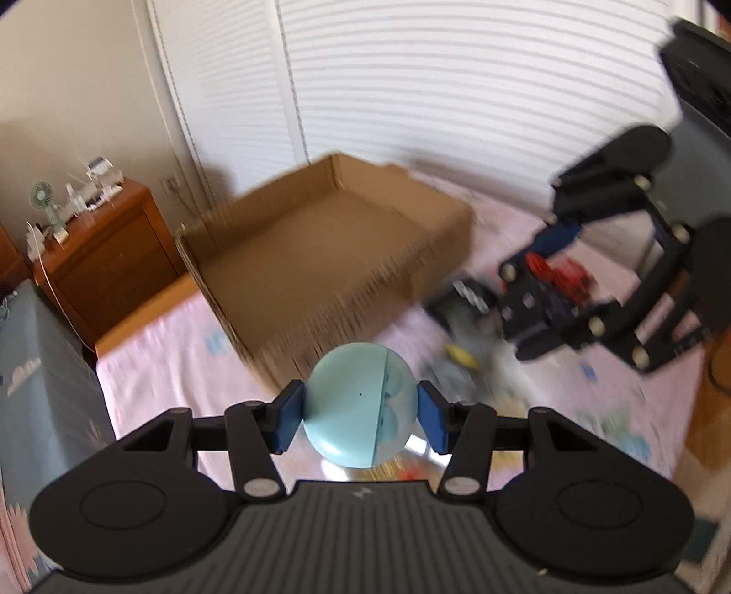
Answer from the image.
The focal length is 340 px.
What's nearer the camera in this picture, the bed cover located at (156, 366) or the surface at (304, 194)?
the bed cover located at (156, 366)
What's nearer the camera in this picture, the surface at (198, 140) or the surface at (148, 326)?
the surface at (148, 326)
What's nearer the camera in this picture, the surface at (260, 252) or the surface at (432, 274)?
the surface at (432, 274)
